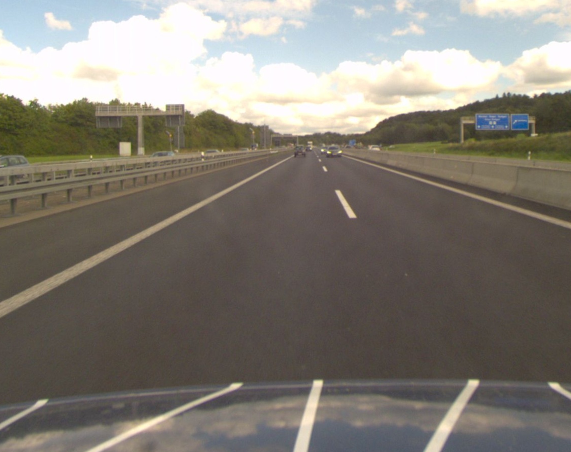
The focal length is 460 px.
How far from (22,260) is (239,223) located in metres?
4.08

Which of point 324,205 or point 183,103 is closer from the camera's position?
point 324,205

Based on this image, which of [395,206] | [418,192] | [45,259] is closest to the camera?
[45,259]

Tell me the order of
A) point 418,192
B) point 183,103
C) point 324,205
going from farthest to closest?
point 183,103
point 418,192
point 324,205

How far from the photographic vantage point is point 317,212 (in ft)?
37.9

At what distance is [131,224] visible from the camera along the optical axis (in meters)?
10.8

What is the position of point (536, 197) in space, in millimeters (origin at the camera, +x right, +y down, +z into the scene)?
(6131, -690, 10793)

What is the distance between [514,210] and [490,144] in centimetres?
5954

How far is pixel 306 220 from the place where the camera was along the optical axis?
1029cm

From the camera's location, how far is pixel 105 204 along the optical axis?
582 inches

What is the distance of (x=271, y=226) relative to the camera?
967 centimetres

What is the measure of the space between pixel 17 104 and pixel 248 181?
72.6m

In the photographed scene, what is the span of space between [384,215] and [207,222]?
13.1ft

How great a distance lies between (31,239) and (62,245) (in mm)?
1187

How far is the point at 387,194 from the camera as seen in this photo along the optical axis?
1430cm

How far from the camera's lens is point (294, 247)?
7.78 m

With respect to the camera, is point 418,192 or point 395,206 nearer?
point 395,206

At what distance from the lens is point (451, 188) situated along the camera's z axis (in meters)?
15.3

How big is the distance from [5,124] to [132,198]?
71.7m

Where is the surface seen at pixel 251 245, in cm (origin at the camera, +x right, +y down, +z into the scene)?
(-55, 29, 800)

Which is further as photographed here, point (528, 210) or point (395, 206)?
point (395, 206)

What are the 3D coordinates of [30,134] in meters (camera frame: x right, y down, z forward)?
(-41.73, -15.44, 77.71)

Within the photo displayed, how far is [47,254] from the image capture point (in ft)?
26.6
